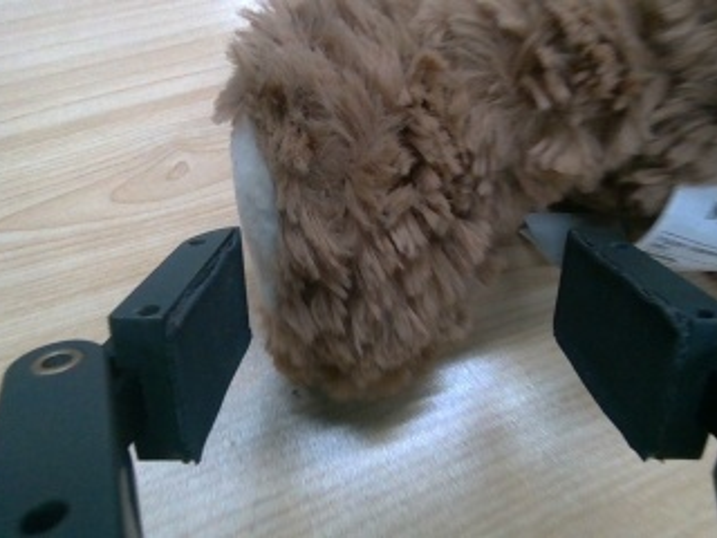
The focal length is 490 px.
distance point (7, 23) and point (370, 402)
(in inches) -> 9.1 inches.
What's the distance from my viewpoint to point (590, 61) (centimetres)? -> 8.9 centimetres.
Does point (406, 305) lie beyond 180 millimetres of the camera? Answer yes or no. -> No.
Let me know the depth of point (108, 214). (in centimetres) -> 16.3 centimetres.
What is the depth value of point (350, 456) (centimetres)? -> 12.3 centimetres.
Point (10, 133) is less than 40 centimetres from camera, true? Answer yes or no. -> Yes.
